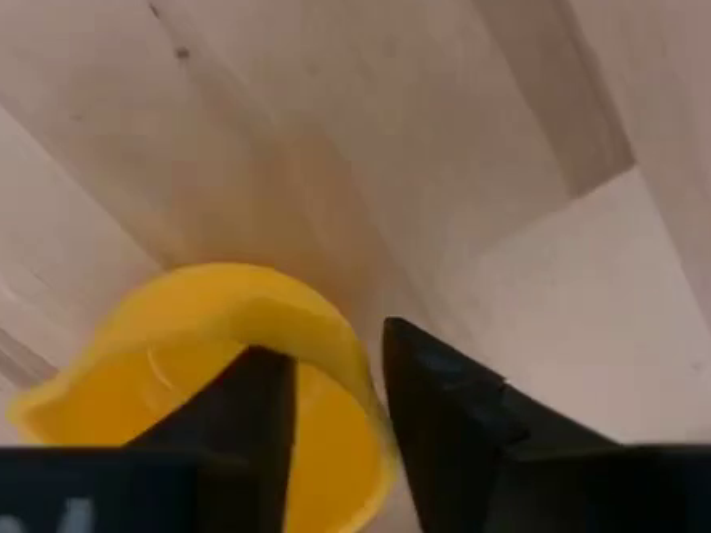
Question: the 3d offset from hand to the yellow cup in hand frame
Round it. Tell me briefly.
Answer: Head 3 centimeters left, 1 centimeter up and 1 centimeter back.

